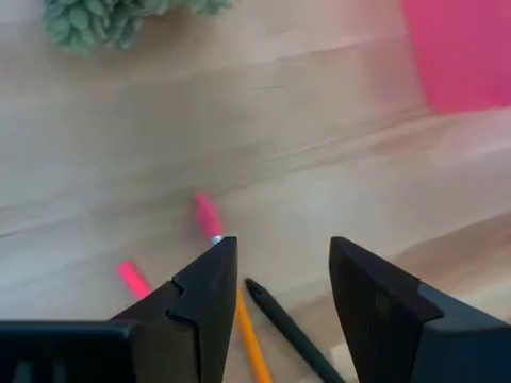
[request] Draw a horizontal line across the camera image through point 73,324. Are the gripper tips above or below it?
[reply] The gripper tips appear above point 73,324 in the camera image.
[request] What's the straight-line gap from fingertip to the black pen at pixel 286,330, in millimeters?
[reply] 113 millimeters away.
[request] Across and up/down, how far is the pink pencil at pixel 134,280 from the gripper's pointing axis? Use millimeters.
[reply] Move 78 millimeters to the left and 53 millimeters down.
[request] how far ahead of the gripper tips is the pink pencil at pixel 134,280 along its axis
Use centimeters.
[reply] Still 6.5 centimeters.
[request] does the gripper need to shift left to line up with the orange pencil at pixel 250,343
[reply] yes
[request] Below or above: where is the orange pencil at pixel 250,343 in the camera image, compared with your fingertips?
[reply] In the camera image, the orange pencil at pixel 250,343 is below the fingertips.
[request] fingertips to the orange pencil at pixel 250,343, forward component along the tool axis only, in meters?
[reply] That'd be 0.063 meters.
